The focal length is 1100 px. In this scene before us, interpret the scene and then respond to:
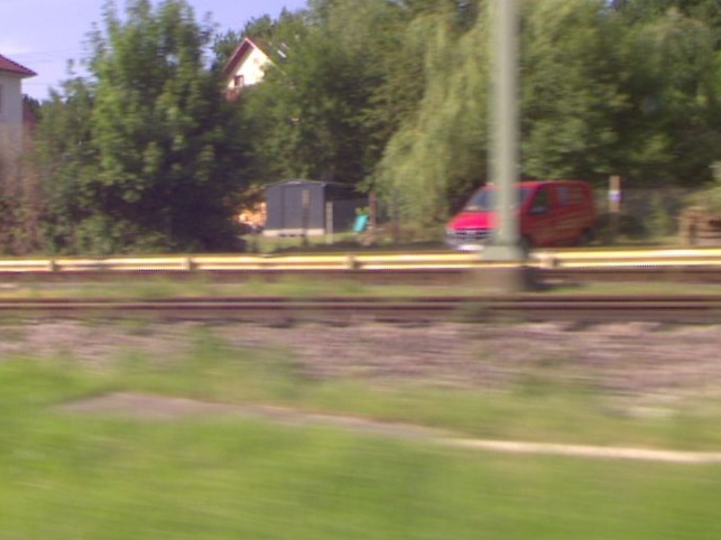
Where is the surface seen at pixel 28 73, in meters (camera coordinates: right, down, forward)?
(-16.00, -9.10, 51.59)

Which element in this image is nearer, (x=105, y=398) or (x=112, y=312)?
(x=105, y=398)

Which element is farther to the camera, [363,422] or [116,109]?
[116,109]

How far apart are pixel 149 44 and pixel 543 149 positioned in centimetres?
1141

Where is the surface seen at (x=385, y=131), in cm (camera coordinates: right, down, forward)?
(93, -562, 4674)

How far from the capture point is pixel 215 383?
7.97 m

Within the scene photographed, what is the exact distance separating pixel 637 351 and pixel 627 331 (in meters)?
0.90

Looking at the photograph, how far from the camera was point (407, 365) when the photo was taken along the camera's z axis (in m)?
8.29

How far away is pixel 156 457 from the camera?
5696 millimetres

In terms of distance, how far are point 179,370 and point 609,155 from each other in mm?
25366

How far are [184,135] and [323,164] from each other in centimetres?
1916

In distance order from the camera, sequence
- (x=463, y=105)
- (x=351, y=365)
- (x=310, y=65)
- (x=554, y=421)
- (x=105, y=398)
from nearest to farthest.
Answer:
1. (x=554, y=421)
2. (x=105, y=398)
3. (x=351, y=365)
4. (x=463, y=105)
5. (x=310, y=65)

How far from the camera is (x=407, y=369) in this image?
8266mm

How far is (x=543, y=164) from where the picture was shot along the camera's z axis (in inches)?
1267

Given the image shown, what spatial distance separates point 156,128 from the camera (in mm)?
29150

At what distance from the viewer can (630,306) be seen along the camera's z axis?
10.7 m

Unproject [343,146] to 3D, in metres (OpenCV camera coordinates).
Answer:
(-0.78, -4.98, 46.08)

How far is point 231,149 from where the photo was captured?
3010cm

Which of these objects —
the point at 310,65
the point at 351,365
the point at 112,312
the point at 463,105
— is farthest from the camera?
the point at 310,65

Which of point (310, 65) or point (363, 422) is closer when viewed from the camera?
point (363, 422)

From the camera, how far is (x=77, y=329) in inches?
405

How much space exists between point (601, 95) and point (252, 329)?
24377 millimetres

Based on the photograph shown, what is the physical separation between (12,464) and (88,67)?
2567 cm
